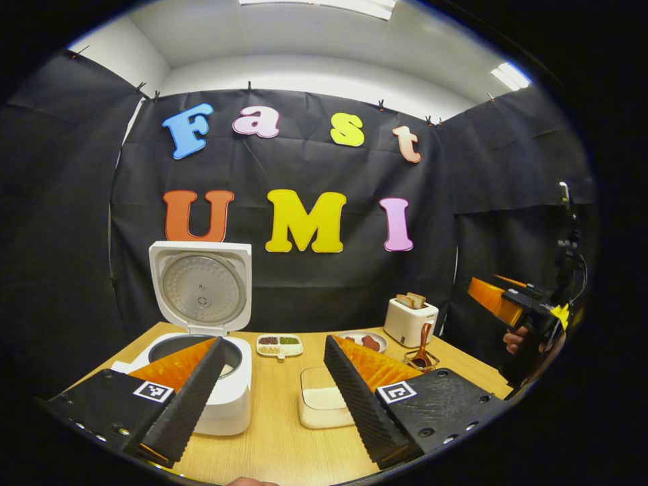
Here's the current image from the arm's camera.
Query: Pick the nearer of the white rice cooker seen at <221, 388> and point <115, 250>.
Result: the white rice cooker seen at <221, 388>
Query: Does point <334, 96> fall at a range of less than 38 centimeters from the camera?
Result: no
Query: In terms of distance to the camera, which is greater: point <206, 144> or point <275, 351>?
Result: point <206, 144>
